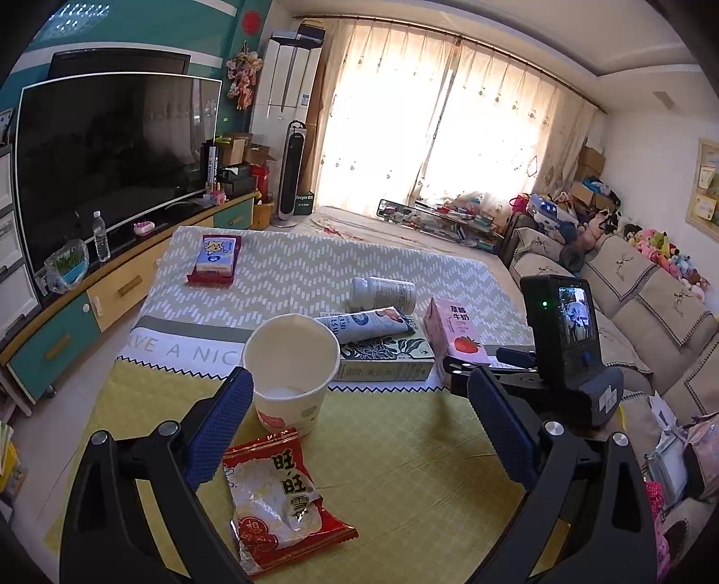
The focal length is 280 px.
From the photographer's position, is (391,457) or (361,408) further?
(361,408)

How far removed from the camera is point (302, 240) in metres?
0.46

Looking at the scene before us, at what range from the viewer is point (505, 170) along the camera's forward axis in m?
2.36

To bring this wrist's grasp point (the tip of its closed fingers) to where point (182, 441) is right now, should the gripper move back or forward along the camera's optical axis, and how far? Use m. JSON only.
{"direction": "back", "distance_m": 0.070}

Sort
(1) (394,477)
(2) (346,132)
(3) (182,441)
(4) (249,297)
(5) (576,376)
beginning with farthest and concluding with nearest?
(2) (346,132)
(4) (249,297)
(1) (394,477)
(5) (576,376)
(3) (182,441)

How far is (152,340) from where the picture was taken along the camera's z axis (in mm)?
242

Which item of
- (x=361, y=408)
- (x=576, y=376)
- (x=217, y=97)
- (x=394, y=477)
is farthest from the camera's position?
(x=217, y=97)

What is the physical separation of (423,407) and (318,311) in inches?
6.86

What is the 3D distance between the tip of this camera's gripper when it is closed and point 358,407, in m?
0.14

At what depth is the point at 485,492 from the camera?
0.18 m

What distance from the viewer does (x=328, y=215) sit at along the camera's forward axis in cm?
238.6

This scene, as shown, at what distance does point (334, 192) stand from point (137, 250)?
7.181 ft

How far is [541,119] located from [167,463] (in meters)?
3.32

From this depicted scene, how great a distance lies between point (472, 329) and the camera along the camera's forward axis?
1.067ft

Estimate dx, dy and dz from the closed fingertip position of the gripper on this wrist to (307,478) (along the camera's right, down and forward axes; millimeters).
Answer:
(-34, 91, 28)

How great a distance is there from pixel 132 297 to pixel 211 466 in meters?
1.42

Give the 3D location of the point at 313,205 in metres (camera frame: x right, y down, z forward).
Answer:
(-0.455, -0.944, 2.758)

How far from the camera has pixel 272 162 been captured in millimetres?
2159

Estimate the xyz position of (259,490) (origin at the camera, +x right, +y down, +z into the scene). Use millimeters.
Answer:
(-69, 137, 150)

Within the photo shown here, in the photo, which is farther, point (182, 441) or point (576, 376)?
point (576, 376)

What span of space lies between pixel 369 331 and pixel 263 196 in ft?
7.52

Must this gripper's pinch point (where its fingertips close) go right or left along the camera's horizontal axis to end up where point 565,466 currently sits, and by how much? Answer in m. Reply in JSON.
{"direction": "right", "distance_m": 0.053}

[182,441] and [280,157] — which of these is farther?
[280,157]

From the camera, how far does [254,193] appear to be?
6.470ft

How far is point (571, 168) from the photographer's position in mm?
2094

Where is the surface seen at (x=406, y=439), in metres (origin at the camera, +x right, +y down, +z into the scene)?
(0.044, 0.130, 0.225)

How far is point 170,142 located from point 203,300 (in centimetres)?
164.2
